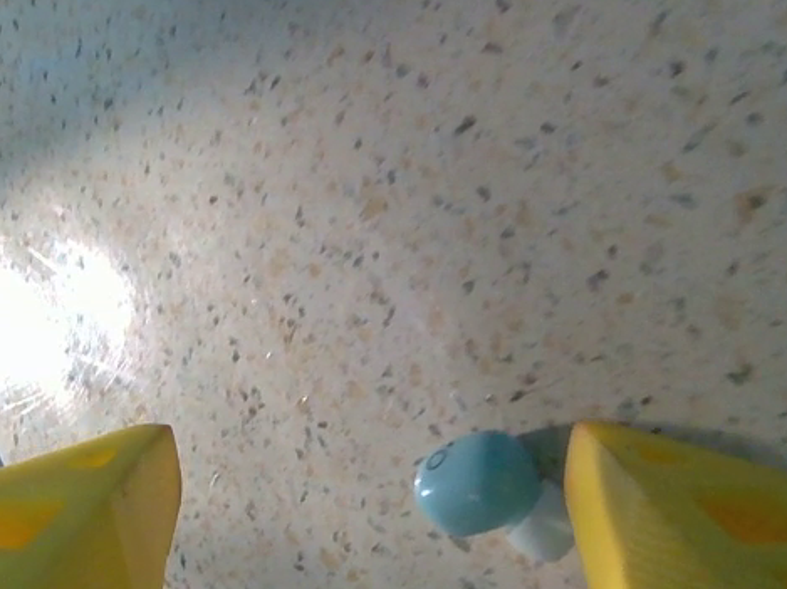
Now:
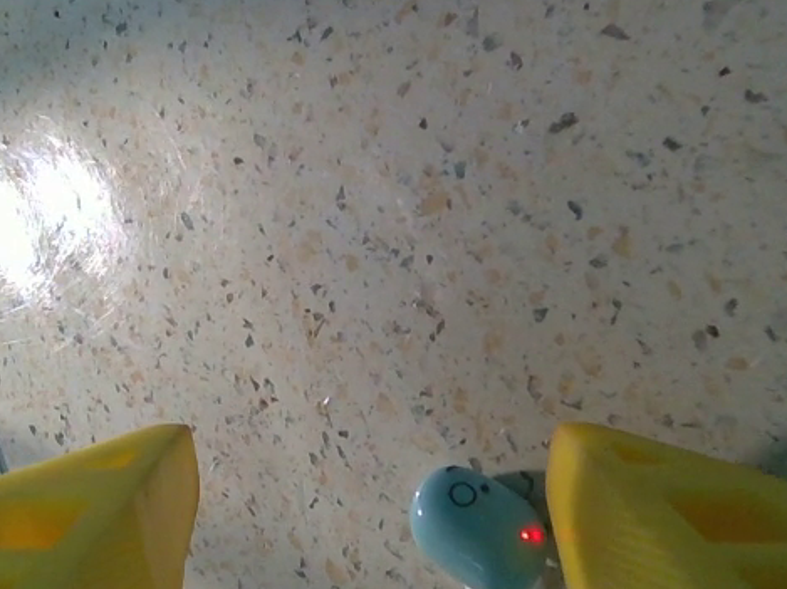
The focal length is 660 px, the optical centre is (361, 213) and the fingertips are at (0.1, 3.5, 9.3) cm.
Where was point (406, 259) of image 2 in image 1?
[357, 259]
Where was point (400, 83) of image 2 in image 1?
[336, 113]
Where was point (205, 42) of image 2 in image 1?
[178, 105]
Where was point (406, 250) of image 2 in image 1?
[357, 251]
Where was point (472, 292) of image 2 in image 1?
[412, 278]
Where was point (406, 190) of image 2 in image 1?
[351, 200]
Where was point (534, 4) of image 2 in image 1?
[431, 35]
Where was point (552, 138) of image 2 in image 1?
[458, 138]
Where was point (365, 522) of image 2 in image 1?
[349, 503]
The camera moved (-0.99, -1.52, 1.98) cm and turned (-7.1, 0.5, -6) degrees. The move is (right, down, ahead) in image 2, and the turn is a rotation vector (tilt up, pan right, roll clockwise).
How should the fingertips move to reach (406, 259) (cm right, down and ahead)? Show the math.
Same point in image 1: (357, 259)
Lens distortion: small
Corrected for the turn = (357, 259) rotated by (7.1, -0.5, 6) degrees = (351, 176)
Disparity in y = 176 − 259 = -83 px
Pixels from centre = 176 − 213 = -37 px
Depth = (focal length × move down − pixels from centre × move ahead) / disparity = (660 × (-1.52) − (-37) × 1.98) / (-83) = (-1003.2 − (-73.26)) / (-83) = -929.94 / (-83) = 11.2 cm
Right of the camera = (x − centre x) × depth / focal length = (406 − 361) × 11.2 / 660 = 0.8 cm
Down from the camera = (y − centre y) × depth / focal length = (259 − 213) × 11.2 / 660 = 0.8 cm
Offset = (right, down, depth) − fingertips = (0.8, 0.8, 11.2) − (0.1, 3.5, 9.3) = (0.7, -2.7, 1.9) cm
Between the fingers? no
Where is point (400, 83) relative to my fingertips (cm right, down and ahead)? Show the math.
Same point in image 1: (336, 113)
Lens distortion: small
Corrected for the turn = (336, 113) rotated by (7.1, -0.5, 6) degrees = (345, 25)
Disparity in y = 25 − 83 = -58 px
Pixels from centre = 25 − 213 = -188 px
Depth = (focal length × move down − pixels from centre × move ahead) / disparity = (660 × (-1.52) − (-188) × 1.98) / (-58) = (-1003.2 − (-372.24)) / (-58) = -630.96 / (-58) = 10.9 cm
Right of the camera = (x − centre x) × depth / focal length = (400 − 361) × 10.9 / 660 = 0.6 cm
Down from the camera = (y − centre y) × depth / focal length = (83 − 213) × 10.9 / 660 = -2.1 cm
Offset = (right, down, depth) − fingertips = (0.6, -2.1, 10.9) − (0.1, 3.5, 9.3) = (0.5, -5.6, 1.6) cm
Between the fingers? no
